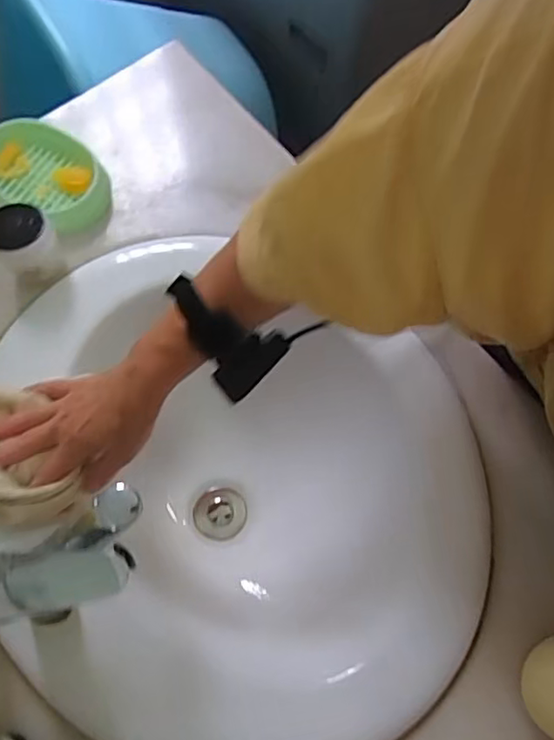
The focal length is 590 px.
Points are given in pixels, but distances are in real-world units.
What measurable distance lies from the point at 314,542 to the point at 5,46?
96.8 centimetres

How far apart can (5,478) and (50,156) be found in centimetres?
36.3

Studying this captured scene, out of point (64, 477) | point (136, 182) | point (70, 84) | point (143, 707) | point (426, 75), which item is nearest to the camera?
point (426, 75)

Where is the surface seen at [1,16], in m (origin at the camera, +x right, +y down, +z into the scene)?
(-0.433, -0.550, 1.008)

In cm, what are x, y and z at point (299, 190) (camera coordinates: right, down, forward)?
(1.4, -10.6, 36.8)

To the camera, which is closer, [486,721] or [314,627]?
[486,721]

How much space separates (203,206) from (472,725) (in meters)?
0.55

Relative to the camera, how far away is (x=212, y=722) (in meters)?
0.44

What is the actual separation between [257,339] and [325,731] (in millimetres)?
320

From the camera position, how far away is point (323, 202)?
0.36 metres

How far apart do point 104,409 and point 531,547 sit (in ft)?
1.25

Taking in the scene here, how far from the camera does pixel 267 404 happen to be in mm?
695

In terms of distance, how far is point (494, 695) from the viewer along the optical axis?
0.46m

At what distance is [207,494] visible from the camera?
66.7cm

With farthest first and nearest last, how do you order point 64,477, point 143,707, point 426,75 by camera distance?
point 64,477 → point 143,707 → point 426,75

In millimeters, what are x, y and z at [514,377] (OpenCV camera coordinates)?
(219, 8, 540)

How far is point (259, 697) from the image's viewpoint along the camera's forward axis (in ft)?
1.49

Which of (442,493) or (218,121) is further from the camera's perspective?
(218,121)

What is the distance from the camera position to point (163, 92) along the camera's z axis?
707mm

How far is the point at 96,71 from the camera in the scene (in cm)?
109.5

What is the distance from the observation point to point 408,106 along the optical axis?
31.1 centimetres

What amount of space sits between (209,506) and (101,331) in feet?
0.75
